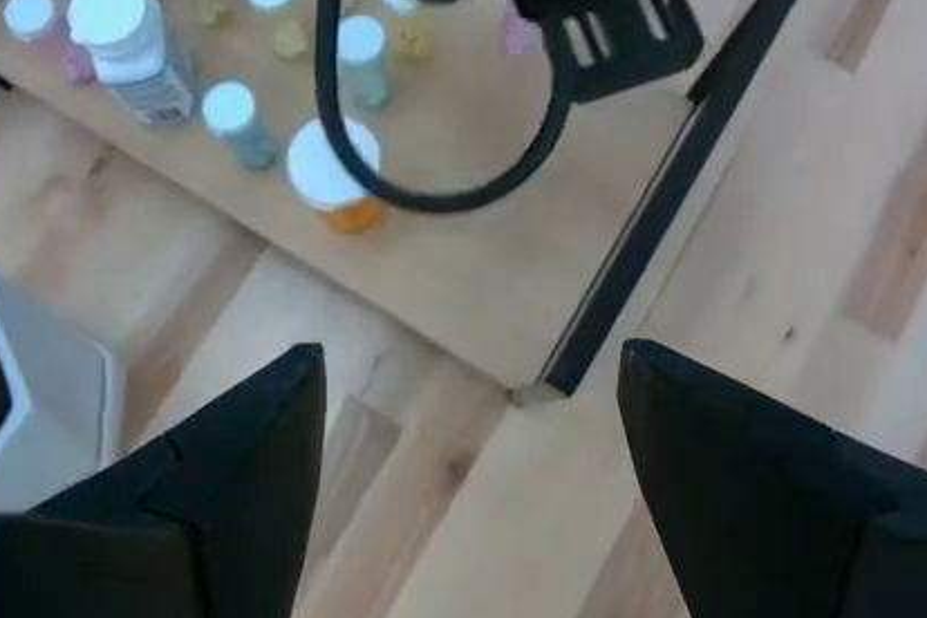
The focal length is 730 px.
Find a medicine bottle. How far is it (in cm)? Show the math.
Location: (117, 19)
Edges: (97, 74), (170, 31)
Size in pixels = √((170 - 97)² + (74 - 31)²) = 85 px
Physical size ≈ 4.4 cm
Distance = focal length · physical size / size in pixels = 730 · 4.4 / 85 = 37.8 cm
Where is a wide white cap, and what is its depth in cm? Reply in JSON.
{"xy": [325, 186], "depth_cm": 34.6}
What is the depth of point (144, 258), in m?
0.46
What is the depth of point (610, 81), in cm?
27.1
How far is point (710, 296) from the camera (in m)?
0.43
